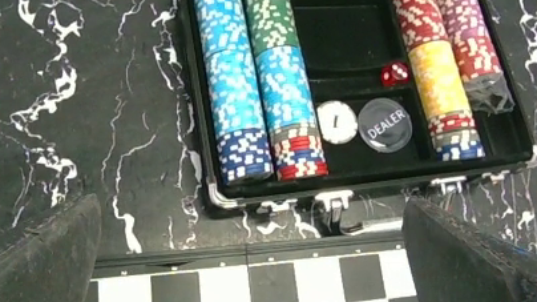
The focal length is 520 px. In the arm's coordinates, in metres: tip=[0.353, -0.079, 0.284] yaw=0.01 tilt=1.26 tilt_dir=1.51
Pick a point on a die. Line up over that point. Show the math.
Die: pixel (395, 72)
Going straight down, the gripper lands at: (177, 294)
Error right in the image ≈ 0.180 m
Error up in the image ≈ 0.196 m
Image right, in the arm's axes = (cos(yaw), sin(yaw)) = (cos(0.01), sin(0.01)) = (1.000, 0.010)
Image up, in the arm's axes = (-sin(yaw), cos(yaw)) = (-0.010, 1.000)
Move = error right · image right + error up · image up = 0.180 · (1.000, 0.010) + 0.196 · (-0.010, 1.000) = (0.178, 0.198) m
New position = tip + move = (0.353, -0.079) + (0.178, 0.198) = (0.531, 0.119) m
Distance to move = √(0.178² + 0.198²) = 0.266 m
Lined up already (within 0.02 m)? 0.266 ≥ 0.02, so no
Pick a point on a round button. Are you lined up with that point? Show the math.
Round button: pixel (383, 119)
Going straight down, the gripper lands at: (177, 294)
Error right in the image ≈ 0.173 m
Error up in the image ≈ 0.157 m
Image right, in the arm's axes = (cos(yaw), sin(yaw)) = (cos(0.01), sin(0.01)) = (1.000, 0.010)
Image up, in the arm's axes = (-sin(yaw), cos(yaw)) = (-0.010, 1.000)
Move = error right · image right + error up · image up = 0.173 · (1.000, 0.010) + 0.157 · (-0.010, 1.000) = (0.171, 0.159) m
New position = tip + move = (0.353, -0.079) + (0.171, 0.159) = (0.524, 0.080) m
Distance to move = √(0.171² + 0.159²) = 0.233 m
Lined up (within 0.02 m)? 0.233 ≥ 0.02, so no
